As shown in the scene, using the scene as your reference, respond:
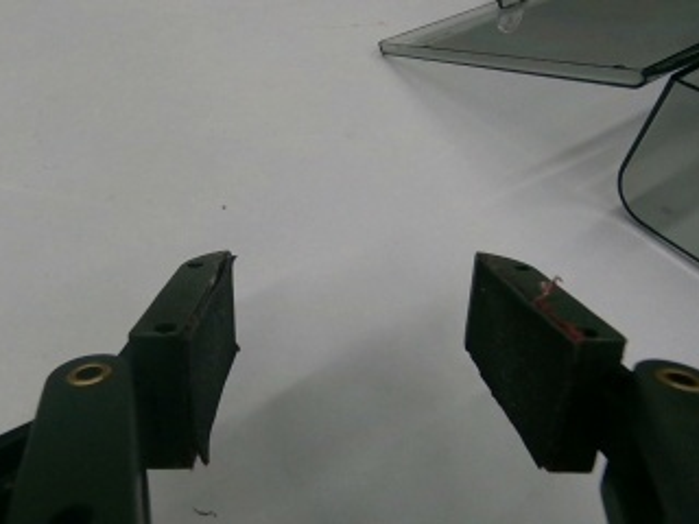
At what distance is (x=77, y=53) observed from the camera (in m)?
0.226

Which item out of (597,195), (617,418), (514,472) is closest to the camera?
(617,418)

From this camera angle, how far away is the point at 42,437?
0.053m

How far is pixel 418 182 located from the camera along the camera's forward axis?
0.172m

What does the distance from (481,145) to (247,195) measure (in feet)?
0.298

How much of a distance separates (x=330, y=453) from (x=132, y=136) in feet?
0.484

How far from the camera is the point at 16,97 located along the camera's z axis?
20.2cm

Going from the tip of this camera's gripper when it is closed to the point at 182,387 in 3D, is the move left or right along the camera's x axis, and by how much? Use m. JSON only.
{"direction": "left", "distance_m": 0.024}

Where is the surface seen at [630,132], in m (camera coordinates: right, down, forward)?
(0.108, -0.050, 0.193)

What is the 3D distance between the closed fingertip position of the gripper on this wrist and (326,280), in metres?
0.030

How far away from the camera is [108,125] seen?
18.9 cm

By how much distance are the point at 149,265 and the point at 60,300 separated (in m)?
0.028

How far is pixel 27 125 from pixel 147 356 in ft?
0.581

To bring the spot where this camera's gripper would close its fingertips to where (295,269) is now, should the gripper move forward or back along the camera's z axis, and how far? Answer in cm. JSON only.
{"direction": "forward", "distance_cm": 3.1}

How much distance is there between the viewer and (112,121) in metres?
0.191

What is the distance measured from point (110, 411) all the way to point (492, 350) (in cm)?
6.7

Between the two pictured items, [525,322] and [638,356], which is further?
[638,356]

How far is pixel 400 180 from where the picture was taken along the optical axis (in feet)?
0.565

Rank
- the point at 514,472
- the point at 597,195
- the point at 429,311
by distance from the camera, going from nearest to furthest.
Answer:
the point at 514,472 < the point at 429,311 < the point at 597,195

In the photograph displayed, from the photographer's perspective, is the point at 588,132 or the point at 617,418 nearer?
the point at 617,418

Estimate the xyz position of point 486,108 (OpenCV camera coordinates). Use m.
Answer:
(0.056, -0.064, 0.202)

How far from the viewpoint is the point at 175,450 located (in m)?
0.071

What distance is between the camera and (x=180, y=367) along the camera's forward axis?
0.068m

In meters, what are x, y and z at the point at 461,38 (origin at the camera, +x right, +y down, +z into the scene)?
(0.054, -0.108, 0.235)

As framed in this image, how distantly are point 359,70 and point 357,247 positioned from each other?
4.21 inches

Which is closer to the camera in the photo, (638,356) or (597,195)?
(638,356)

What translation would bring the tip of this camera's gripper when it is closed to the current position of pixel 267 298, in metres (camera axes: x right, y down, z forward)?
(-0.023, 0.003, 0.024)
